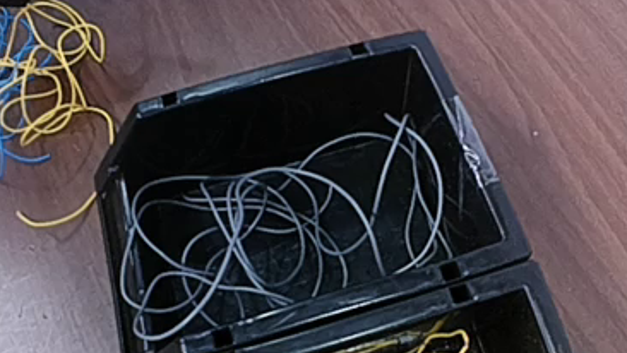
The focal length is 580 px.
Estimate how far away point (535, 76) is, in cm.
33.9
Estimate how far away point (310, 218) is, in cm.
30.6
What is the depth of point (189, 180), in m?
0.302
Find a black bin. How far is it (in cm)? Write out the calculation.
Position in the image: (268, 117)
Opposite edges: (109, 258), (475, 132)
Size in the image = √((475 - 109)² + (258 - 132)²) = 387 px
Actual size ≈ 17.8 cm
Distance from the camera = focal length × actual size / size in the image = 580 × 17.8 / 387 = 26.7 cm
